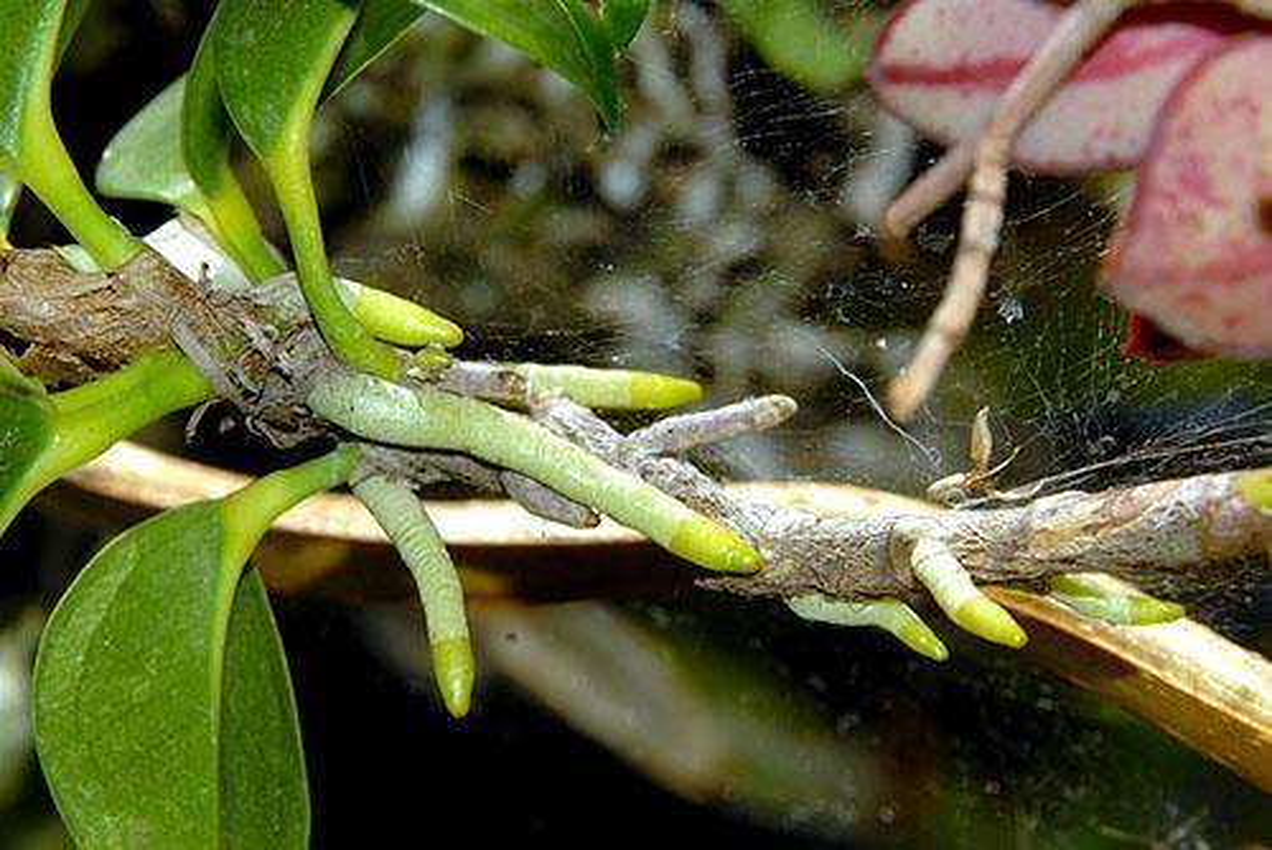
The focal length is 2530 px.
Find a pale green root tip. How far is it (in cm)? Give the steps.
Pixel: (1113, 604)
Endpoints: (1051, 589), (1181, 617)
Apparent size = sqrt((1181 - 1051)**2 + (617 - 589)**2) = 133 px
Real size ~ 1.1 cm
Distance from the camera = focal length * real size / apparent size = 2530 * 1.1 / 133 = 20.9 cm
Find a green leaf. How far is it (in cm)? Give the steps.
Pixel: (151, 156)
Endpoints: (151, 199), (171, 82)
Apparent size = sqrt((171 - 151)**2 + (199 - 82)**2) = 119 px
Real size ~ 1.2 cm
Distance from the camera = focal length * real size / apparent size = 2530 * 1.2 / 119 = 25.5 cm
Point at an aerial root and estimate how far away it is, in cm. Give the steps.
Pixel: (871, 617)
Endpoints: (787, 599), (947, 650)
Apparent size = sqrt((947 - 787)**2 + (650 - 599)**2) = 168 px
Real size ~ 1.5 cm
Distance from the camera = focal length * real size / apparent size = 2530 * 1.5 / 168 = 22.6 cm
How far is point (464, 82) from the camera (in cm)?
32.6
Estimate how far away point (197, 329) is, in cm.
22.7
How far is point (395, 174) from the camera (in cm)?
29.0
